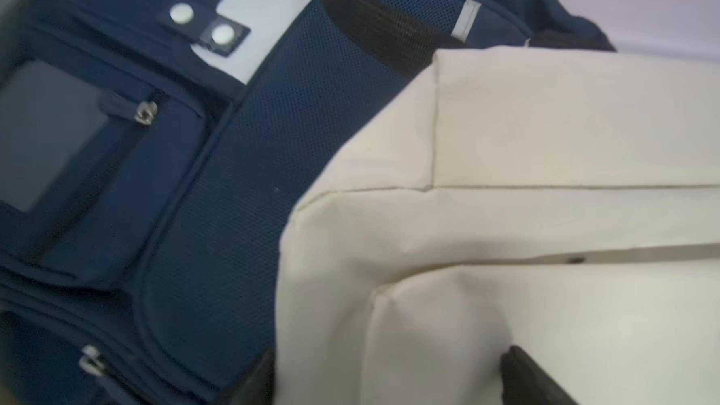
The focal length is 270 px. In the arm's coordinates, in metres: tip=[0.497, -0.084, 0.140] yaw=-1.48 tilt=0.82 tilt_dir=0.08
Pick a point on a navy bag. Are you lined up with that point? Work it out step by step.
Navy bag: pixel (125, 142)
Where the gripper would land if it went straight down: (386, 330)
Error right in the picture ≈ -0.132 m
Error up in the picture ≈ 0.080 m
Picture right, in the arm's axes = (cos(yaw), sin(yaw)) = (cos(-1.48), sin(-1.48)) = (0.091, -0.996)
Picture up, in the arm's axes = (-sin(yaw), cos(yaw)) = (0.996, 0.091)
Move = error right · picture right + error up · picture up = -0.132 · (0.091, -0.996) + 0.080 · (0.996, 0.091) = (0.068, 0.139) m
New position = tip + move = (0.497, -0.084) + (0.068, 0.139) = (0.565, 0.055) m
Length of the move = √(0.068² + 0.139²) = 0.155 m
Lined up (within 0.02 m)? 0.155 ≥ 0.02, so no
